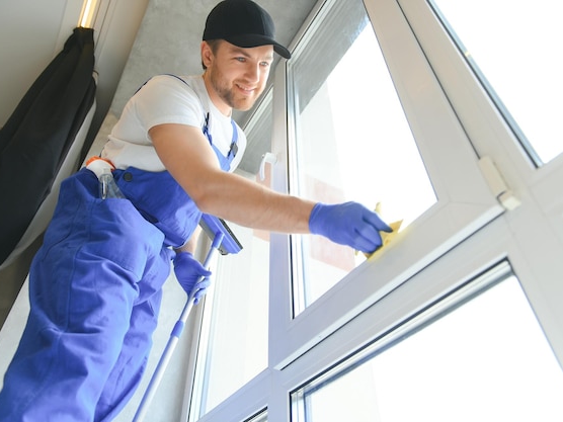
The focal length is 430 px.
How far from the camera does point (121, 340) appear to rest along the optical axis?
41.0 inches

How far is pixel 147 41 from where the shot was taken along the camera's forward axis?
230 cm

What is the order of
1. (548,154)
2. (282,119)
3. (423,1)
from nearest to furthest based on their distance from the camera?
1. (548,154)
2. (423,1)
3. (282,119)

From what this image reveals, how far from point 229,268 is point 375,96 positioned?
4.01ft

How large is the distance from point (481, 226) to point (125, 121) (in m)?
1.11

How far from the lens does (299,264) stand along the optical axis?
143 centimetres

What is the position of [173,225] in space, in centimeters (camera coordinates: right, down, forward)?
(-33, 4, 135)

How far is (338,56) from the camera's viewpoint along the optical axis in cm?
179

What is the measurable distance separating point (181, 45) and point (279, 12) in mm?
557

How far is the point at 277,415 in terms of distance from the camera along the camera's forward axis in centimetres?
115

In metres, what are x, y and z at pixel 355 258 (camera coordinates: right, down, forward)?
(0.20, 0.13, 1.16)

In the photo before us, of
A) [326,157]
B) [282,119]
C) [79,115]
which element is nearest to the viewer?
[326,157]

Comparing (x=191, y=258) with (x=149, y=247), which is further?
(x=191, y=258)

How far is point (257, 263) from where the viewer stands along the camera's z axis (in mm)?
2015

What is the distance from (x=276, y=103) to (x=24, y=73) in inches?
68.1

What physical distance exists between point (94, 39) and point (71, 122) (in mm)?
639

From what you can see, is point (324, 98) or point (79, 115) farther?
point (79, 115)

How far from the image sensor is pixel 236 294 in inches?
81.2

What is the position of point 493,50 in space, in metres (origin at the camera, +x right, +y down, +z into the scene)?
(0.46, -0.35, 0.94)

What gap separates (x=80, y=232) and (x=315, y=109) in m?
1.08

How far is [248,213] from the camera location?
3.13ft

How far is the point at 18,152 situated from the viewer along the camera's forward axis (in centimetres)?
203
